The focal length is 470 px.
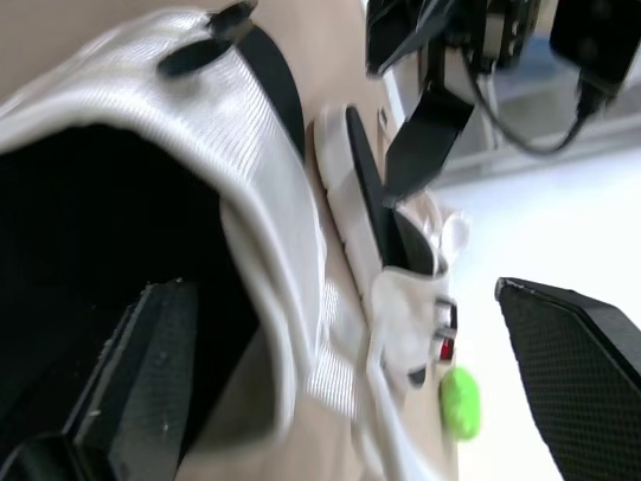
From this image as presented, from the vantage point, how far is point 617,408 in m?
0.066

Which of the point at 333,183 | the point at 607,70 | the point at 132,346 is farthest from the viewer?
the point at 333,183

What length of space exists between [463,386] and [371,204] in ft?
1.292

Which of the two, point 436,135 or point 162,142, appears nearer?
point 162,142

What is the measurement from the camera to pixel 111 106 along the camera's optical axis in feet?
0.275

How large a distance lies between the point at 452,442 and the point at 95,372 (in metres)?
0.691

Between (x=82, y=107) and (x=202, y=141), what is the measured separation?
0.023m

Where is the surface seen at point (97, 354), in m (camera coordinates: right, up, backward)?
(-0.032, -0.016, -0.063)

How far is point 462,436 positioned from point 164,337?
623 millimetres

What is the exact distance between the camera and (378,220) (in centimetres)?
33.3

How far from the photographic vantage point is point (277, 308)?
0.106 meters

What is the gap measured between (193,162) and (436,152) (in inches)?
6.66

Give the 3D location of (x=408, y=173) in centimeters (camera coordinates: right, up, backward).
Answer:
(4.3, 3.3, -23.0)

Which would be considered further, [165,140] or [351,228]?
[351,228]

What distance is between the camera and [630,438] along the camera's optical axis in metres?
0.063

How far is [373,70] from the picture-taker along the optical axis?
0.137 m

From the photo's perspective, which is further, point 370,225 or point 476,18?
point 370,225

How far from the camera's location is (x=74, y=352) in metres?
0.064

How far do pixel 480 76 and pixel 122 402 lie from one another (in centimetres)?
21.2

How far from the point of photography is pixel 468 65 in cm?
21.6

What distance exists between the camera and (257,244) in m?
0.102

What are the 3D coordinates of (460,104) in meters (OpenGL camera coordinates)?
(0.071, 0.069, -0.237)

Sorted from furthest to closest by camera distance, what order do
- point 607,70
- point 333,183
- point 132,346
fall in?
point 333,183
point 607,70
point 132,346
